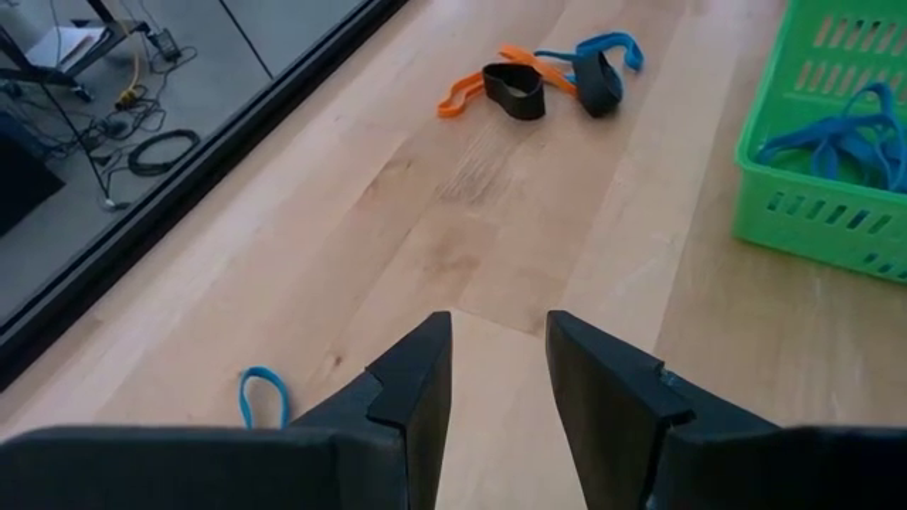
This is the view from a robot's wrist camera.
The green basket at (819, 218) closer than 0.4 m to the fingertips? yes
